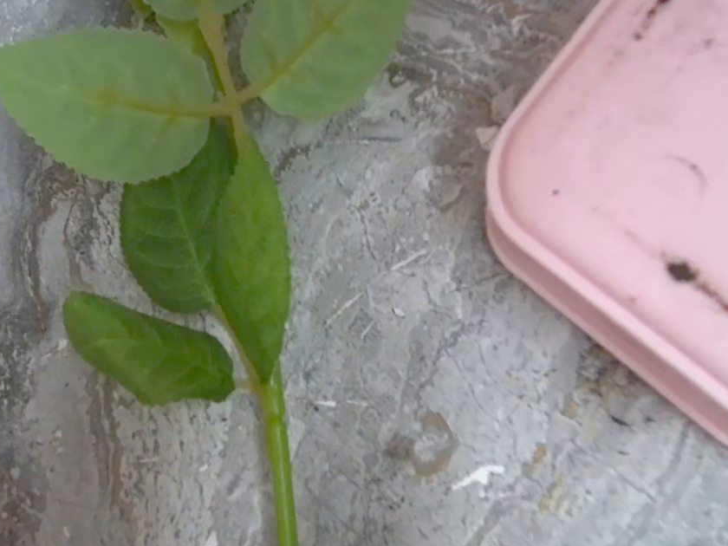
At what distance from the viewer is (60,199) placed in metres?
0.173

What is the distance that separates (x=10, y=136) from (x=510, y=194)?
15.3 cm

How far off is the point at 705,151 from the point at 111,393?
0.151 m

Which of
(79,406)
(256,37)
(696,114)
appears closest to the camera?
(696,114)

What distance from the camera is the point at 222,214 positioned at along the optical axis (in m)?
0.134

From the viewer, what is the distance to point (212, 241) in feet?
0.458

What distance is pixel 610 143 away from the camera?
11.7cm

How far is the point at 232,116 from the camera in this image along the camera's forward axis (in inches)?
5.31

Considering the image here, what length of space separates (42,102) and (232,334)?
66mm

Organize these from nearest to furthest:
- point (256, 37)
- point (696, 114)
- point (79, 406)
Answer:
1. point (696, 114)
2. point (256, 37)
3. point (79, 406)

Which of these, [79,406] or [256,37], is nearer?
[256,37]

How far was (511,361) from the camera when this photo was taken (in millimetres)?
141

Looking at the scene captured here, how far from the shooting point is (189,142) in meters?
0.132

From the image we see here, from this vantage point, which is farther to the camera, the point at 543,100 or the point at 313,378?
the point at 313,378

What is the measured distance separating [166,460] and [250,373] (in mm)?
33

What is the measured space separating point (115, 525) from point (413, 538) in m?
0.080

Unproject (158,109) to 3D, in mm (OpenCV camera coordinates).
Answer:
(-46, -33, 132)

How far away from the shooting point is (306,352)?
15.0 cm

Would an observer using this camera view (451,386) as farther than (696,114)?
Yes

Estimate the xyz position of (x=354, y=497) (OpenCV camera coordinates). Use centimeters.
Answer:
(-0.3, 5.3, 14.1)

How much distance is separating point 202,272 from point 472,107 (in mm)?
80

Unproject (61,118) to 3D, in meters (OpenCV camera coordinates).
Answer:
(-0.066, -0.031, 0.129)

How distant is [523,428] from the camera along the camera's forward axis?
0.450 ft
